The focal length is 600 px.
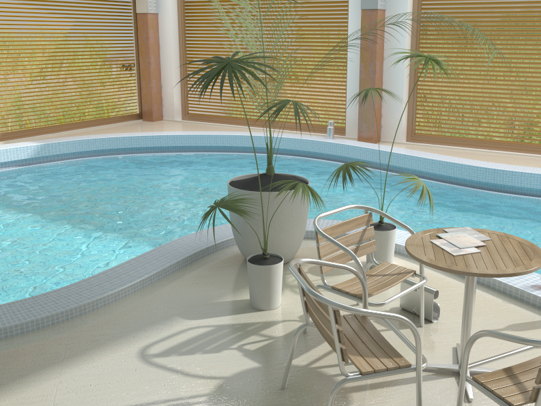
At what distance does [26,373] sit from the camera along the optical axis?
338 cm

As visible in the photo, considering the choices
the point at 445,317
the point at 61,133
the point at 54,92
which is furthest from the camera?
the point at 54,92

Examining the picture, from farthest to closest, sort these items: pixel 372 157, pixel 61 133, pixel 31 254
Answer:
pixel 61 133, pixel 372 157, pixel 31 254

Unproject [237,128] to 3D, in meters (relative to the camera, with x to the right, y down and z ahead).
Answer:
(-0.65, -1.45, 11.81)

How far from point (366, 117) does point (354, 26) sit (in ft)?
5.17

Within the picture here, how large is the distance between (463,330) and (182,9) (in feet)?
34.7

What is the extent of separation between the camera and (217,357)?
3.50 metres

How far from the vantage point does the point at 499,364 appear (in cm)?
337

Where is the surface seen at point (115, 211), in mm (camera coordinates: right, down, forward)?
(-1828, 102, 7261)

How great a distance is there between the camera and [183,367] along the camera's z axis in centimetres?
341

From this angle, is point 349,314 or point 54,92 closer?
point 349,314

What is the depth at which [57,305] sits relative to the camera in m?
4.02

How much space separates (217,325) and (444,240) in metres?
1.54

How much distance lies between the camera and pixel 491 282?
436cm

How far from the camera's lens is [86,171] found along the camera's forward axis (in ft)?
30.7

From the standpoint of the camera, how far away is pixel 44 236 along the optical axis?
641 cm

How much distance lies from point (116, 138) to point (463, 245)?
8.28m

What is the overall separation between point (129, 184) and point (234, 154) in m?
2.53

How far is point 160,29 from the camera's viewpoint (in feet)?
40.7

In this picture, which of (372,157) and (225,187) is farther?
(372,157)

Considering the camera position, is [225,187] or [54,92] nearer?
[225,187]

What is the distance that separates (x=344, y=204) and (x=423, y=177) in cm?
191

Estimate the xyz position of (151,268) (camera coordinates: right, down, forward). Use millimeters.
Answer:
(-888, 490, 4609)
